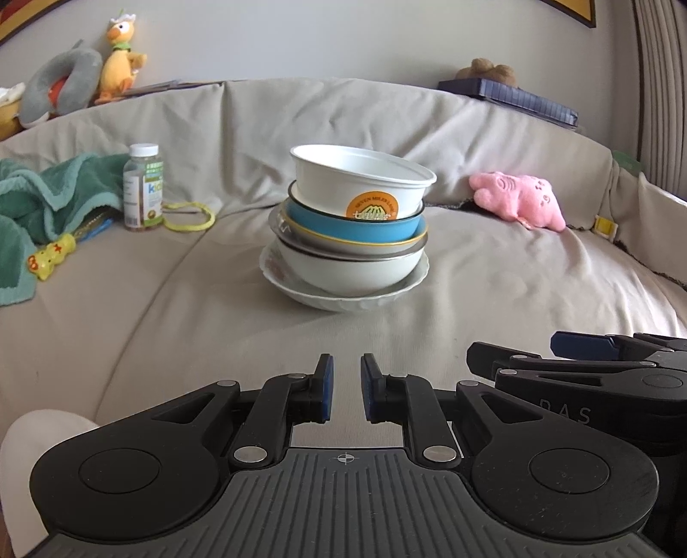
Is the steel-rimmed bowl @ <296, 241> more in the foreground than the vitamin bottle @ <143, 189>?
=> yes
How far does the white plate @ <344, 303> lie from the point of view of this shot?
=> 30.4 cm
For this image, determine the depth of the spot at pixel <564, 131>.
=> 67.6 cm
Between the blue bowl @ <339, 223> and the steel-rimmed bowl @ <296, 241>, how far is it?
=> 4.7 cm
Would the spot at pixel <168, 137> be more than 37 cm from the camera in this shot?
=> yes
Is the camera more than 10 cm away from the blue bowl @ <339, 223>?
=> yes
